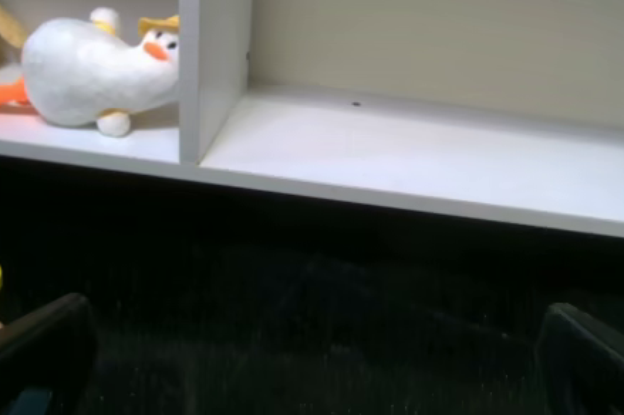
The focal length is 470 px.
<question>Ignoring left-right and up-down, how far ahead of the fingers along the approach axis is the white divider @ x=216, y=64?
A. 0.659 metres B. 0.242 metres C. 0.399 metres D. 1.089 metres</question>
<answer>B.</answer>
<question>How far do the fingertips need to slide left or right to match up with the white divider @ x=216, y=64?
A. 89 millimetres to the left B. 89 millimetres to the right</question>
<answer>A.</answer>
